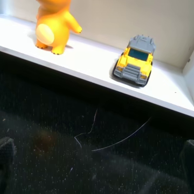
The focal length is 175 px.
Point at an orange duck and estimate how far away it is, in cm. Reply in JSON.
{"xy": [54, 27], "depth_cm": 31.5}
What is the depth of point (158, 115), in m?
0.416
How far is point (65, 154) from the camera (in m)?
0.274
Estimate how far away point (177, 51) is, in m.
0.411
